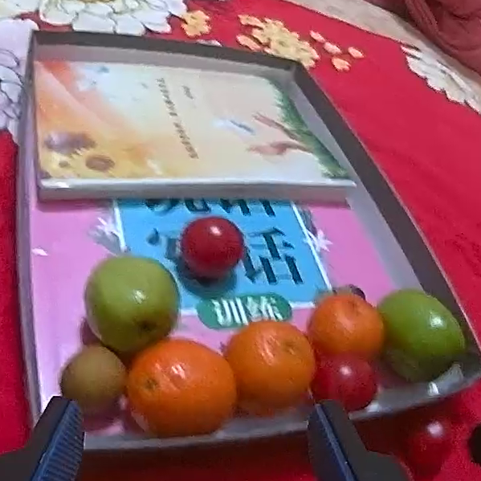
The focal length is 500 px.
Q: If the image were rotated 90 degrees clockwise, would the largest be below or above the brown kiwi-like fruit near 93,378?
A: Below.
Q: Which direction would be a mistaken instruction for sliding from the brown kiwi-like fruit near 93,378 over to the largest in this image, right or left?
A: Left.
Q: If one arm comes in from the left edge of the photo and another from the right, which arm is nearer to the green apple, right or left?
A: Left.
Q: For a grab at the centre of this view, which way should the robot correct to get the green apple, left or right?
A: Left.
